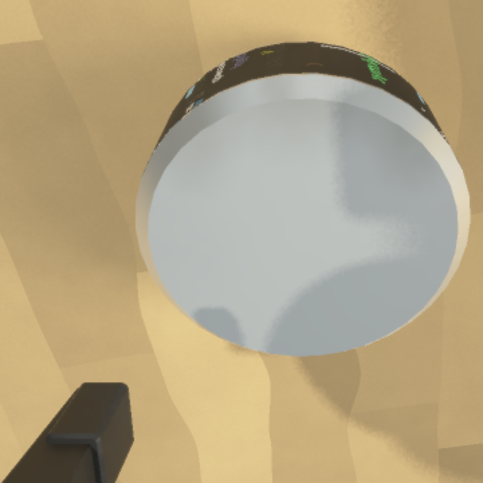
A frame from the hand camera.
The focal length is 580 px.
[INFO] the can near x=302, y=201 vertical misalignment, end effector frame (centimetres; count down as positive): -2.5
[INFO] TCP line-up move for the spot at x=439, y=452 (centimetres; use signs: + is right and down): [5.2, 10.6]
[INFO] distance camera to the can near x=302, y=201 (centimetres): 13.7
